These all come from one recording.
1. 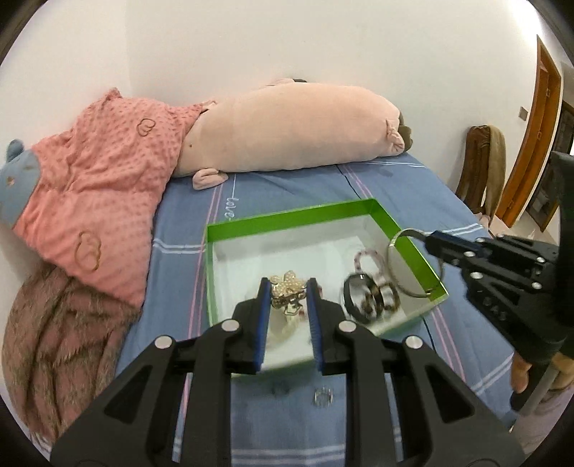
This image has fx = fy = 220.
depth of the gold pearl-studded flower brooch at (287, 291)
Approx. 4.6 in
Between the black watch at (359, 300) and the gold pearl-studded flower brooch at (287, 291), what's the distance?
Approx. 8.4 in
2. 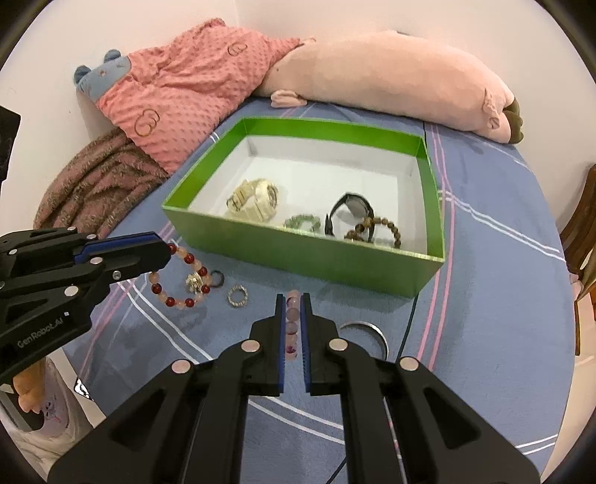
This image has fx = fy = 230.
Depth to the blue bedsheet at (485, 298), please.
Approx. 7.4 in
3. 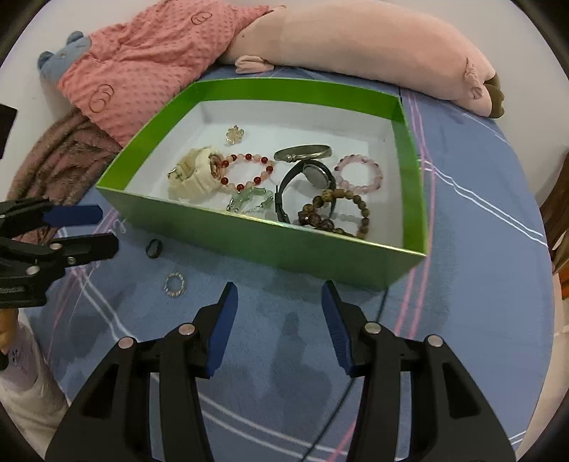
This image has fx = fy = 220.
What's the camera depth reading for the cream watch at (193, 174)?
Approx. 7.5 in
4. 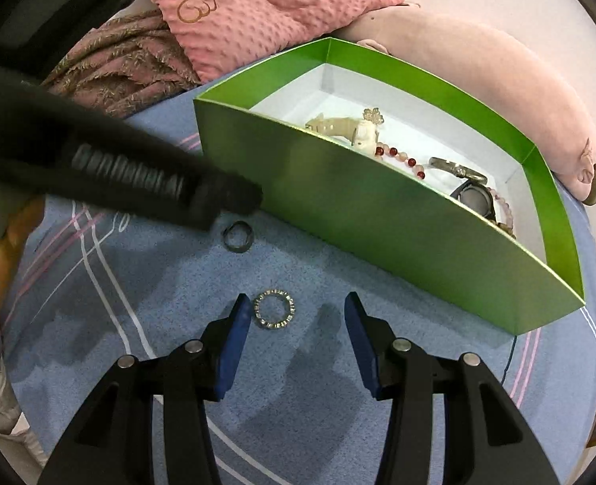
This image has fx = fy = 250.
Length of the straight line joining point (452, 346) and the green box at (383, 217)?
Approx. 3.9 in
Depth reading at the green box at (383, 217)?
Approx. 4.5 in
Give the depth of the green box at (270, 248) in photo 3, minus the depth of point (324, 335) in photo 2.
2.4 in
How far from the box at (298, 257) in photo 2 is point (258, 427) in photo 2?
Approx. 6.4 in
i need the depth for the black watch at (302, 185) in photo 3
Approx. 8.7 in
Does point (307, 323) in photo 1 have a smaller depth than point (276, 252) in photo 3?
No
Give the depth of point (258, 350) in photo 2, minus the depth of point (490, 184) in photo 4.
-5.2 in
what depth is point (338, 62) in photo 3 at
Approx. 13.1 in
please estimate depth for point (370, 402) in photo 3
Approx. 1.6 in
